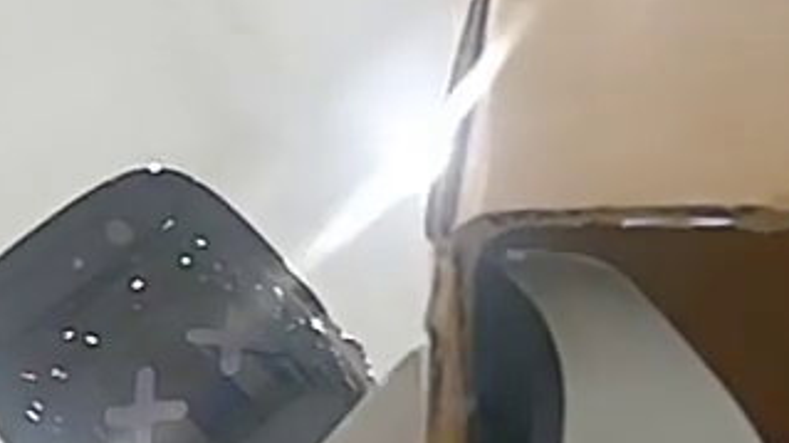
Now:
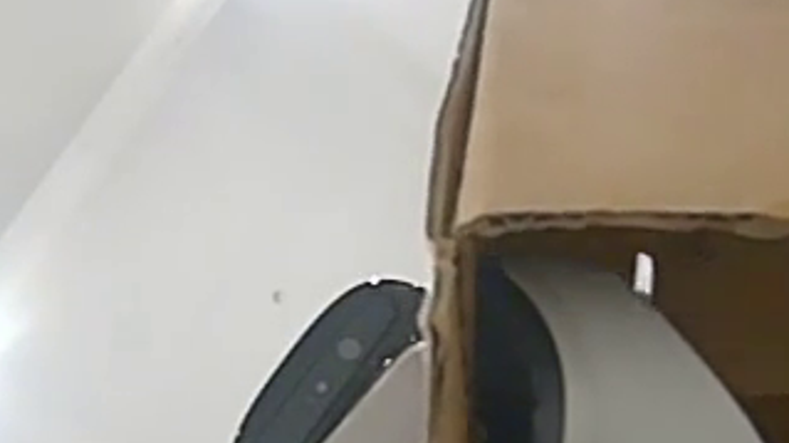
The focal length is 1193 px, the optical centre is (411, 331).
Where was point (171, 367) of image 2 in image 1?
out of view
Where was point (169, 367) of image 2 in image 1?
out of view
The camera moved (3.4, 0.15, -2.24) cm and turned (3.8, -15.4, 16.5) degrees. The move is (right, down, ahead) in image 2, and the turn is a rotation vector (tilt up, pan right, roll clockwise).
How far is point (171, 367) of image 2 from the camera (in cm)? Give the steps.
In image 1: out of view, so can't triangulate
Depth by eye ≈ 380.9 cm
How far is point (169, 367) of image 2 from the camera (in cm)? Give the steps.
In image 1: out of view, so can't triangulate
Depth by eye ≈ 380.9 cm
